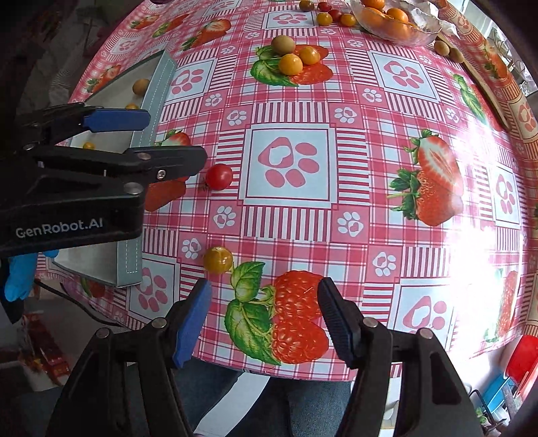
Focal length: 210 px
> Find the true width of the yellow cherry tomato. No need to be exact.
approximately 2 centimeters
